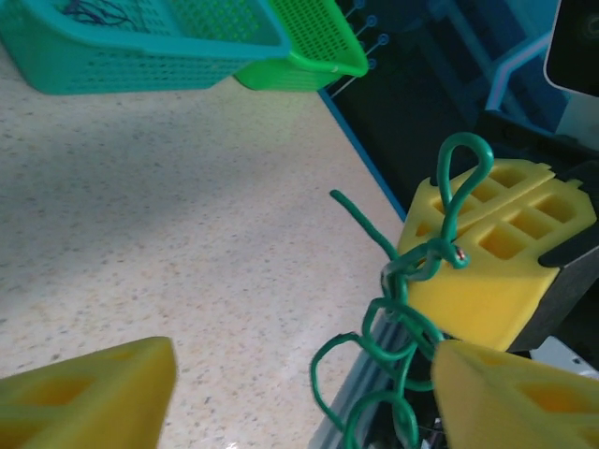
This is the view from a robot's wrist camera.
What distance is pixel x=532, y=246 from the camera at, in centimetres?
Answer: approx. 10.1 cm
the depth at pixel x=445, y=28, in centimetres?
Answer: approx. 56.4 cm
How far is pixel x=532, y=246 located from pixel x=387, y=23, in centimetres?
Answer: approx. 61.1 cm
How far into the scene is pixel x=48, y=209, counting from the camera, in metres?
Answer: approx. 0.257 m
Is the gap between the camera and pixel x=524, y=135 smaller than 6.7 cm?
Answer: nope
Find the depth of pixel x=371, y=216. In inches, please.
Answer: approx. 23.0 in
